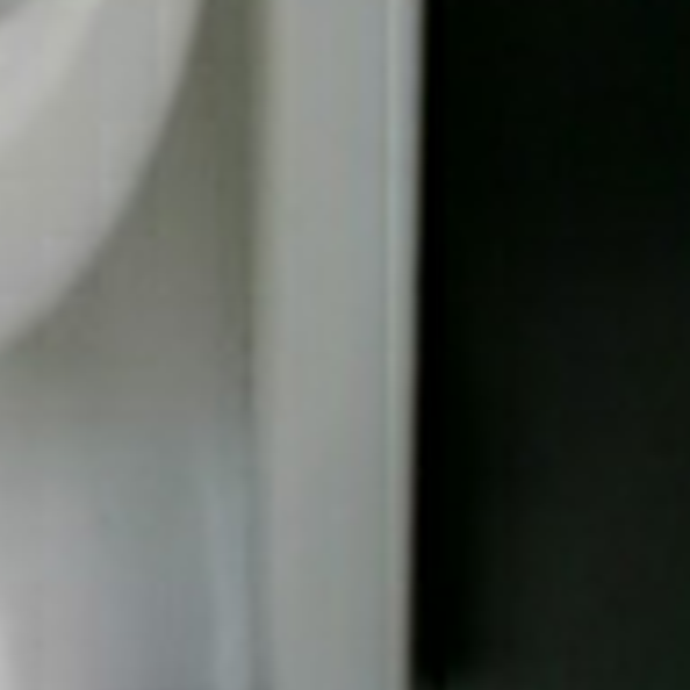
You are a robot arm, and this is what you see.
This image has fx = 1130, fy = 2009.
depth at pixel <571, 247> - 94 mm
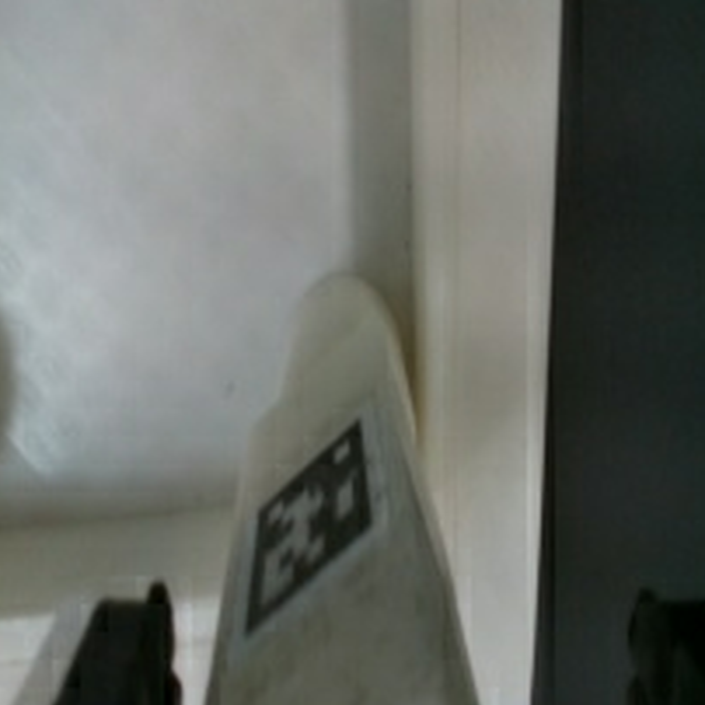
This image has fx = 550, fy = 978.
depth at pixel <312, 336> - 130 mm
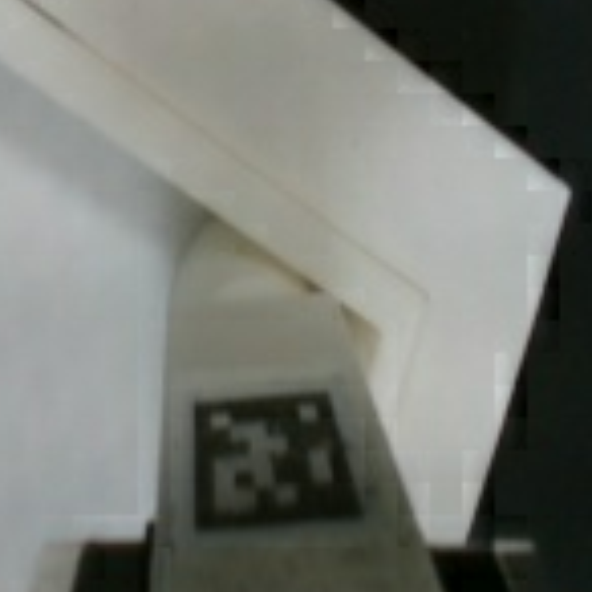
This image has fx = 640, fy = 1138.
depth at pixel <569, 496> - 169 mm
